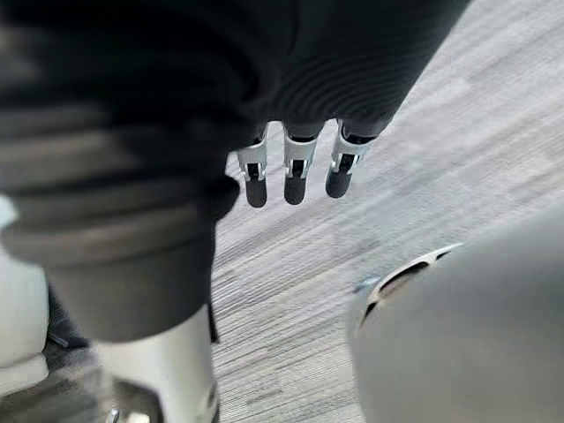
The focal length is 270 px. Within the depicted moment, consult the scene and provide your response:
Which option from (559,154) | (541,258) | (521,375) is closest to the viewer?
(521,375)

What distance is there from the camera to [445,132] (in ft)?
1.664

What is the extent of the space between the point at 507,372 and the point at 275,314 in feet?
1.621

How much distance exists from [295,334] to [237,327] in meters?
0.136

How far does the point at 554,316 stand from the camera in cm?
12.0

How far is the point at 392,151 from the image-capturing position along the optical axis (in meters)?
0.532

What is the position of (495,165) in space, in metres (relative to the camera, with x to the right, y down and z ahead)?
(0.370, -0.079, 0.476)

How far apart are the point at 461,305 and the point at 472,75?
20.70 inches

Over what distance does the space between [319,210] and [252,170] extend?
413 millimetres

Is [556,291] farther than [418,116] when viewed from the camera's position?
No

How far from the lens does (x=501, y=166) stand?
0.473 meters

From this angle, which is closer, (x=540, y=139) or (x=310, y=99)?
(x=310, y=99)

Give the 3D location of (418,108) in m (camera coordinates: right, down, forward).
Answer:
(0.261, -0.197, 0.526)

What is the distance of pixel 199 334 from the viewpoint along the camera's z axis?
0.216ft

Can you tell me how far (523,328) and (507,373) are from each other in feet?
0.075

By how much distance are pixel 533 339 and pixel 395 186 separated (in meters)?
0.432

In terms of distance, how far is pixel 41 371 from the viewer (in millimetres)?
572

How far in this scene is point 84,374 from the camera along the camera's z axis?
750 millimetres

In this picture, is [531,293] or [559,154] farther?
[559,154]

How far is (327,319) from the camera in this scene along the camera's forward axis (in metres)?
0.536

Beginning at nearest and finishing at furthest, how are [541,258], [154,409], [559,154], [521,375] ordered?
[154,409] → [521,375] → [541,258] → [559,154]

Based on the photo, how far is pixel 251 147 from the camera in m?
0.137

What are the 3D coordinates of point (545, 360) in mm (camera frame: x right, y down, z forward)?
(110, 62, 110)
